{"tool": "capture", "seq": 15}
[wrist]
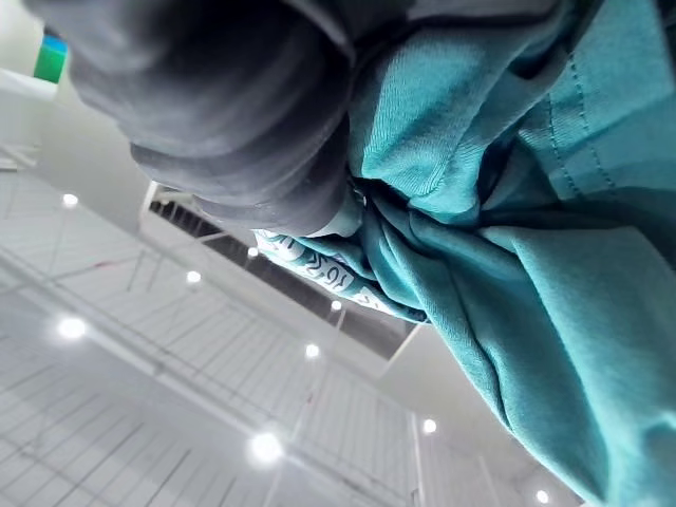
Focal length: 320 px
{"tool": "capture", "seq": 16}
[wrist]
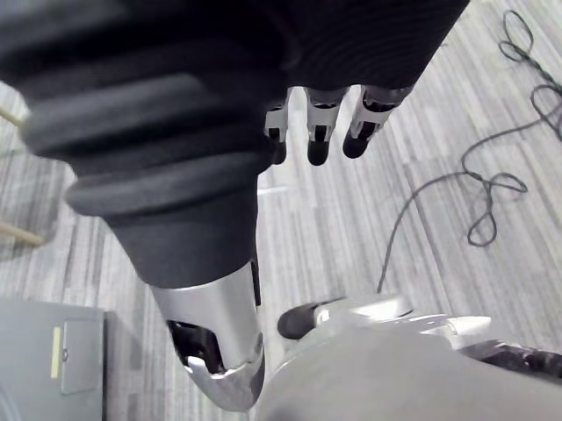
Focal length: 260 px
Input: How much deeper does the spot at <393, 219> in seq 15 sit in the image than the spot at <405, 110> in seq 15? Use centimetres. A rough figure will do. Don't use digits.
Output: Four centimetres
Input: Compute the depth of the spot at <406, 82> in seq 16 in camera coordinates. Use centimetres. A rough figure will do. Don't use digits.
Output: Nine centimetres
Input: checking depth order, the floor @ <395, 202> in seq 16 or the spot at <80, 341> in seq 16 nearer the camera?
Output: The spot at <80, 341> in seq 16
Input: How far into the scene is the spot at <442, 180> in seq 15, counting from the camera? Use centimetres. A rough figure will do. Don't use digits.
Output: Eight centimetres
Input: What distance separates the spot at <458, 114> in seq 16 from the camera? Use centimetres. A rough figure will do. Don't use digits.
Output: Seventy-five centimetres
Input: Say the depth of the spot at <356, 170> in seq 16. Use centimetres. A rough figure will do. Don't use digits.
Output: Seventy-four centimetres
